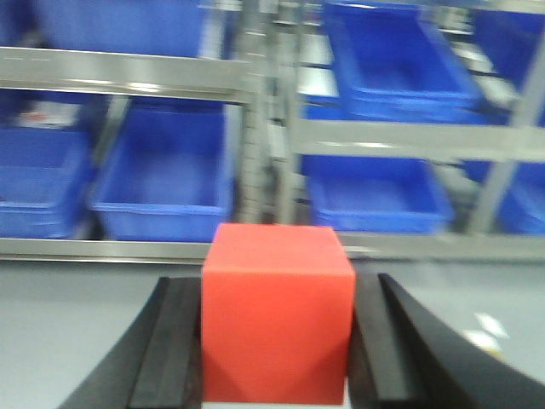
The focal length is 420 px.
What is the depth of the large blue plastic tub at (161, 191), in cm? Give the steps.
Physical size ≈ 45.7 cm
Edges: (160, 241), (164, 107)
Size in the image = √((164 − 160)² + (241 − 107)²) = 134 px
Depth = focal length × physical size ÷ size in the image = 420 × 45.7 ÷ 134 = 143.2 cm
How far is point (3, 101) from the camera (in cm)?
94.6
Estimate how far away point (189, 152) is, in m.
1.549
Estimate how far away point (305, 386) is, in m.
0.106
